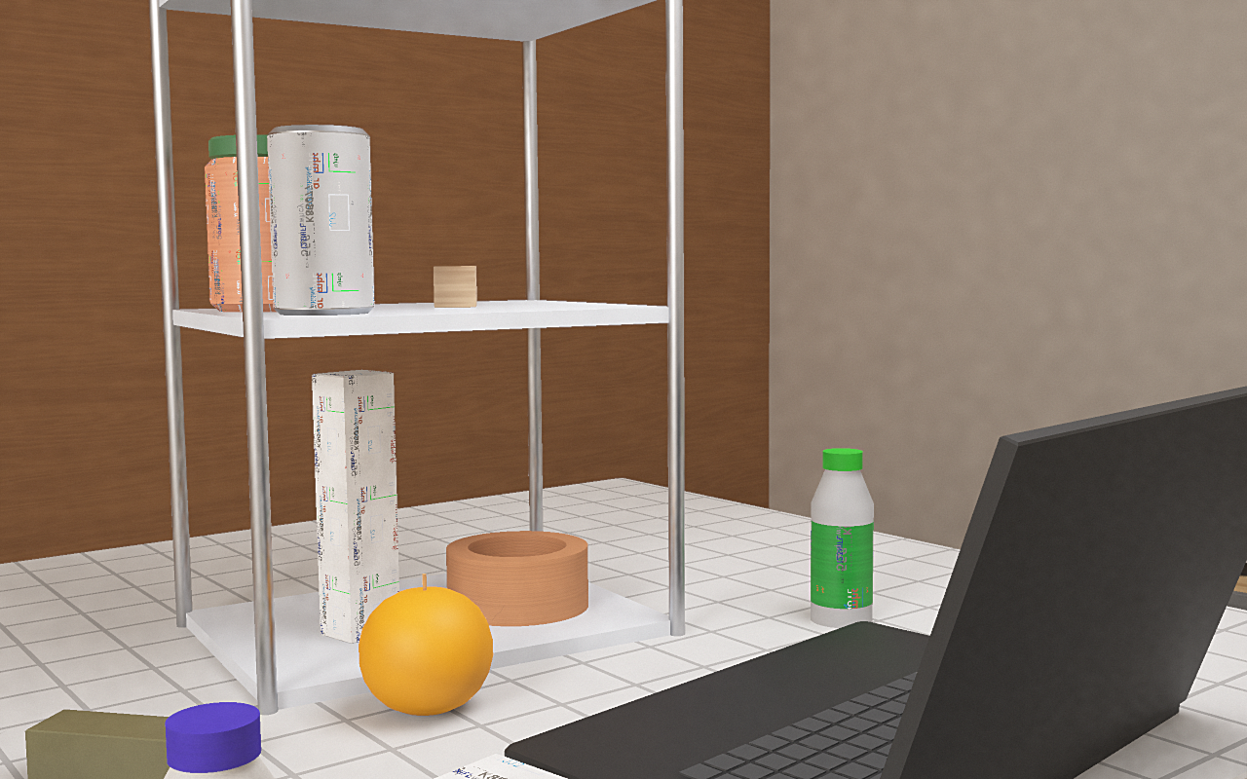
| depth reading for the laptop at (x=1016, y=638) | 54.6 centimetres |
| range to the bottle at (x=842, y=542) | 96.0 centimetres |
| line length the laptop at (x=1016, y=638) to the block at (x=96, y=746) | 47.5 centimetres |
